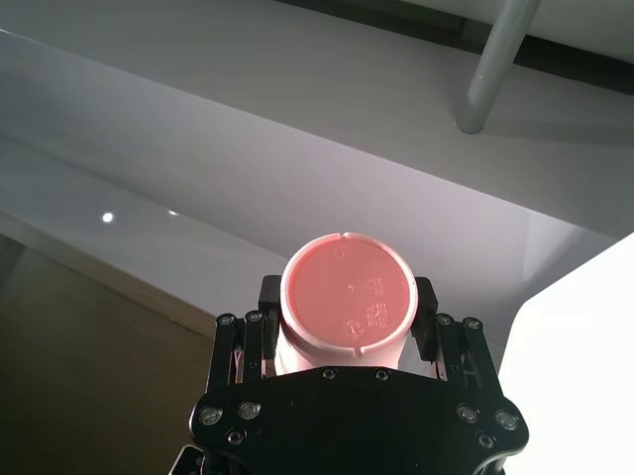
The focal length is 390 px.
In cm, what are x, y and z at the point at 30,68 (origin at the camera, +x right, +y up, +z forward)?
(-69.1, 41.4, 92.4)

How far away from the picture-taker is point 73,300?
1.169 metres

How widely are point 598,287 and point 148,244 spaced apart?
1.138m

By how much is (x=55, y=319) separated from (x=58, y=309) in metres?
0.031

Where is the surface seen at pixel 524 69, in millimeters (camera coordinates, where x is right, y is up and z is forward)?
(424, 356, 799)

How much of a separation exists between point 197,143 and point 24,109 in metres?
0.662

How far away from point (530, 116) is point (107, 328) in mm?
1187

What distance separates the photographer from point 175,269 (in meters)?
1.160

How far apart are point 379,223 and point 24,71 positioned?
3.083 ft

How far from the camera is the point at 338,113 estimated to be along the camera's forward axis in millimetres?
720

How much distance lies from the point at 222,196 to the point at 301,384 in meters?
0.961

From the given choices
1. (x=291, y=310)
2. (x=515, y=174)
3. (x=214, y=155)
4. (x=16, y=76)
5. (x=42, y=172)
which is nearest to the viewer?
(x=291, y=310)

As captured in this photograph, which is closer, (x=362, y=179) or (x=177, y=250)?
(x=362, y=179)

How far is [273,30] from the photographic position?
0.856 meters

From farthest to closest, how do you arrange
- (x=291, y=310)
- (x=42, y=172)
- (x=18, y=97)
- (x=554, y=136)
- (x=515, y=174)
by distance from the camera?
(x=42, y=172) → (x=18, y=97) → (x=554, y=136) → (x=515, y=174) → (x=291, y=310)

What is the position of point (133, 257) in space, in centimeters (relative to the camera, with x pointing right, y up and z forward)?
(-56.6, -4.9, 118.3)

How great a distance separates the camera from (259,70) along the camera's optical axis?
2.570ft

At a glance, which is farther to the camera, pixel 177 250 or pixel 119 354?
pixel 177 250

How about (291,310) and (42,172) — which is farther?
(42,172)

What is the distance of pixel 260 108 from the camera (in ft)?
2.390

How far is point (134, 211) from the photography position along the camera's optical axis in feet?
4.162

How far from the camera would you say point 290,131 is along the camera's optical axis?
70.8cm

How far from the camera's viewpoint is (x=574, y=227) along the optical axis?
23.46 inches
